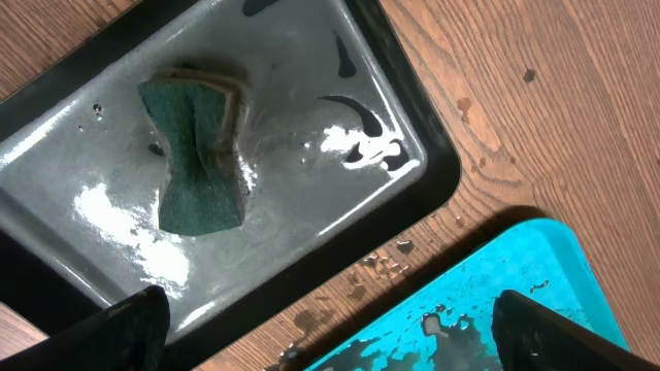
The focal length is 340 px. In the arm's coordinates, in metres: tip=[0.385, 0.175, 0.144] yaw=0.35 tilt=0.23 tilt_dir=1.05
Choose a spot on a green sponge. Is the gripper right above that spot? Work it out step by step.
Green sponge: at (189, 104)
Spot straight below the gripper: (293, 172)
Offset right in the image ~ -0.057 m
Offset up in the image ~ 0.048 m
Image right, in the arm's axes = (cos(yaw), sin(yaw)) = (cos(0.35), sin(0.35)) = (0.939, 0.343)
Image up, in the arm's axes = (-sin(yaw), cos(yaw)) = (-0.343, 0.939)
Move = offset right * image right + offset up * image up = -0.057 * (0.939, 0.343) + 0.048 * (-0.343, 0.939) = (-0.070, 0.026) m
Target = tip + move = (0.385, 0.175) + (-0.070, 0.026) = (0.315, 0.201) m
Distance to move = sqrt((-0.070)**2 + 0.026**2) = 0.075 m
Lined up (within 0.02 m)? 0.075 >= 0.02, so no
